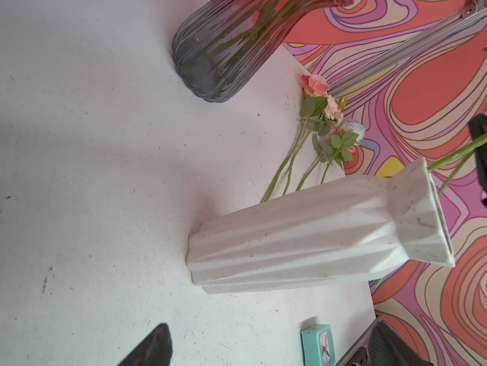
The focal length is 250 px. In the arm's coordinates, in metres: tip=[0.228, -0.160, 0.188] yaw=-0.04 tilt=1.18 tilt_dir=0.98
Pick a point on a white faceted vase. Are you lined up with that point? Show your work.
White faceted vase: at (340, 231)
Spot straight below the gripper: (87, 332)
Gap right in the picture ≈ 0.078 m
Gap up in the picture ≈ 0.059 m
Picture right, in the arm's axes = (cos(yaw), sin(yaw)) = (cos(-0.04), sin(-0.04)) = (0.999, -0.040)
Picture up, in the arm's axes = (-sin(yaw), cos(yaw)) = (0.040, 0.999)
Move = gap right × picture right + gap up × picture up = 0.078 × (0.999, -0.040) + 0.059 × (0.040, 0.999) = (0.080, 0.056) m
Target = tip + move = (0.228, -0.160) + (0.080, 0.056) = (0.308, -0.104) m
Distance to move = √(0.080² + 0.056²) = 0.098 m
Lined up (within 0.02 m)? 0.098 ≥ 0.02, so no
